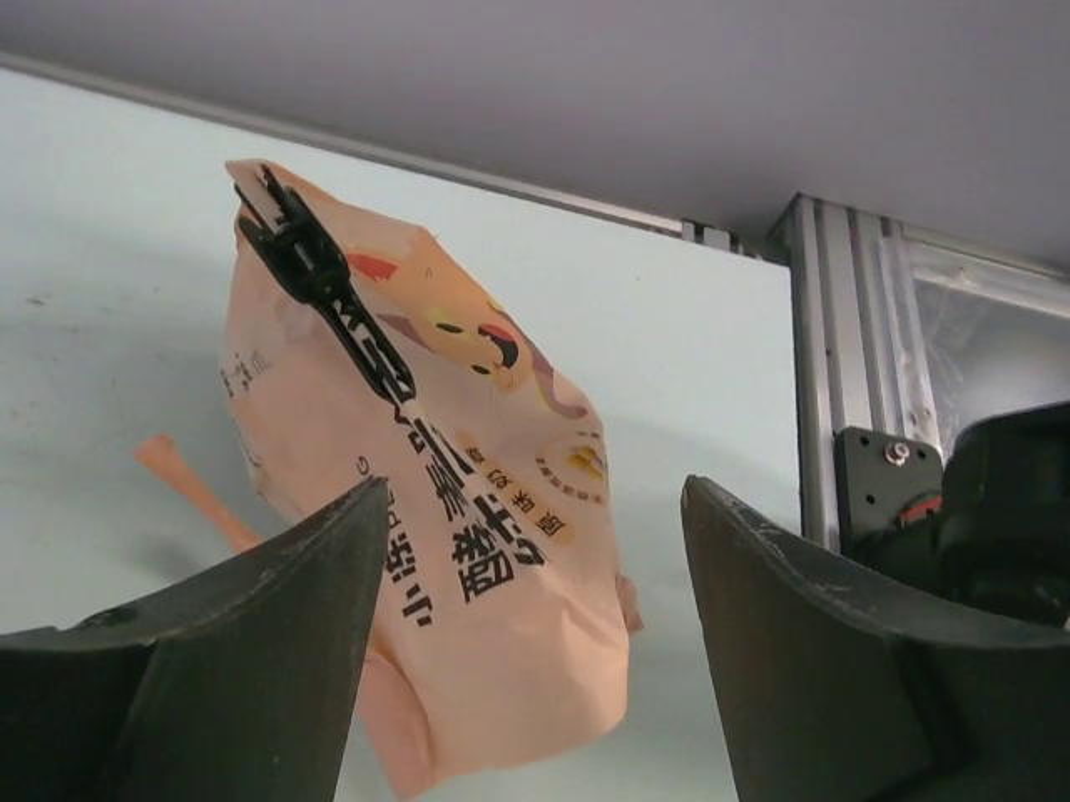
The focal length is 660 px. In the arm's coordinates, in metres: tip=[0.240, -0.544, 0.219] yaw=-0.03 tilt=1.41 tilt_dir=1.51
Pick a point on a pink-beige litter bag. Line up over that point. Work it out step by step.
Pink-beige litter bag: pixel (495, 664)
Going straight down, the gripper lands at: (496, 570)
Gap right in the picture ~ 0.003 m
Gap up in the picture ~ -0.026 m
Picture right, in the arm's axes = (cos(yaw), sin(yaw)) = (cos(-0.03), sin(-0.03)) = (1.000, -0.030)
Picture up, in the arm's axes = (-sin(yaw), cos(yaw)) = (0.030, 1.000)
Move = gap right * picture right + gap up * picture up = 0.003 * (1.000, -0.030) + (-0.026) * (0.030, 1.000) = (0.002, -0.026) m
Target = tip + move = (0.240, -0.544) + (0.002, -0.026) = (0.242, -0.570) m
Distance to move = sqrt(0.002**2 + (-0.026)**2) = 0.026 m
Lined up to begin with (within 0.02 m)? 0.026 >= 0.02, so no
